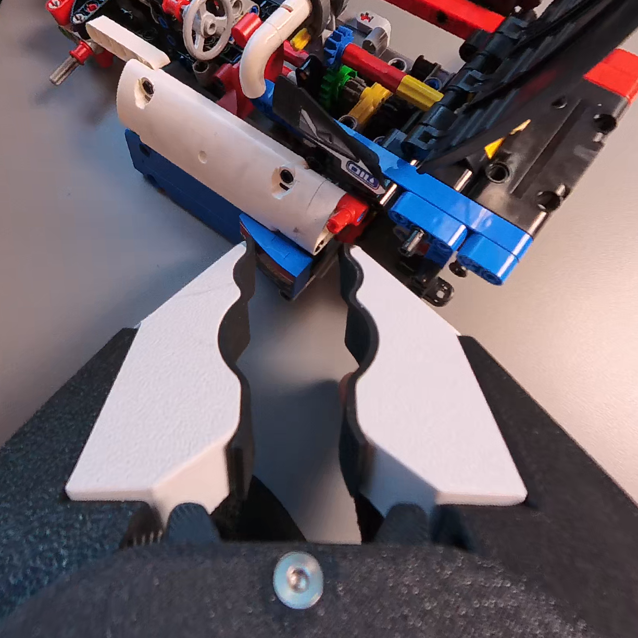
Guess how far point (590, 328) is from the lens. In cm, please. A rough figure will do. 16
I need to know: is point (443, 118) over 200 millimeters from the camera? no
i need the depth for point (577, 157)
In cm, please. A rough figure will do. 12
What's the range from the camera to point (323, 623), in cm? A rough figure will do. 5
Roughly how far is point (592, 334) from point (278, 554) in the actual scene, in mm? 153
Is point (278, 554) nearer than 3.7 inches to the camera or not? yes
